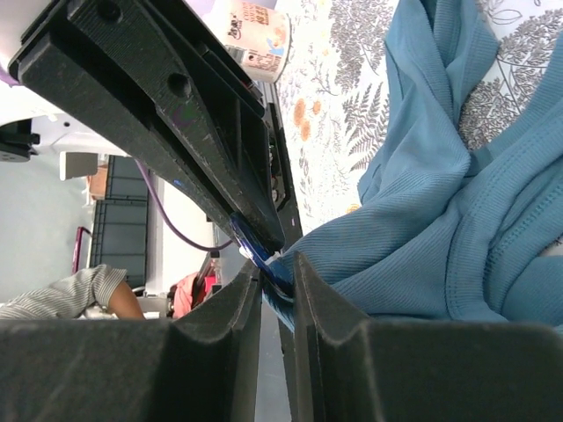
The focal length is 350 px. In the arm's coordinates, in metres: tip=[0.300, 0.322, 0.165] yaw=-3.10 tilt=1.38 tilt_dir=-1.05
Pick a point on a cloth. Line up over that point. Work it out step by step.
Cloth: pixel (446, 236)
Spot straight below the gripper: (478, 264)
Gap right in the image ~ -0.005 m
Gap up in the image ~ 0.015 m
Image right, in the arm's axes = (cos(yaw), sin(yaw)) = (cos(-3.10), sin(-3.10)) = (-0.999, -0.042)
Image up, in the arm's axes = (-sin(yaw), cos(yaw)) = (0.042, -0.999)
Move = gap right * image right + gap up * image up = -0.005 * (-0.999, -0.042) + 0.015 * (0.042, -0.999) = (0.006, -0.015) m
New position = tip + move = (0.300, 0.322) + (0.006, -0.015) = (0.306, 0.307) m
Length of the move = sqrt(0.006**2 + (-0.015)**2) = 0.016 m
Lined up before moving (within 0.02 m)? 0.016 < 0.02, so yes
